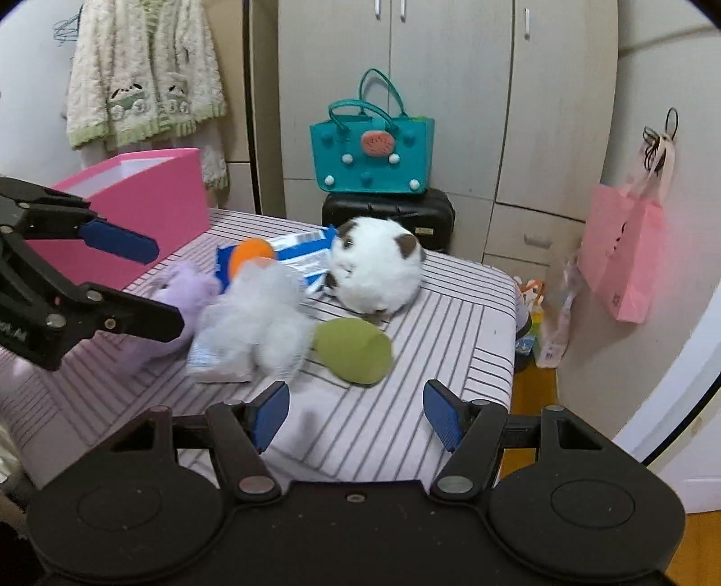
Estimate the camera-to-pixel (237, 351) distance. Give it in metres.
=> 0.185
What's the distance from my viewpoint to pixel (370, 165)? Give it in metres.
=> 0.790
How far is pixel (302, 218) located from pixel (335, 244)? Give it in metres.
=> 0.922
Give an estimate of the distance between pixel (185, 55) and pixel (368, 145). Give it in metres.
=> 0.739
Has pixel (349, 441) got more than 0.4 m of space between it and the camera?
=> No
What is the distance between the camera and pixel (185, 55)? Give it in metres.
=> 0.756
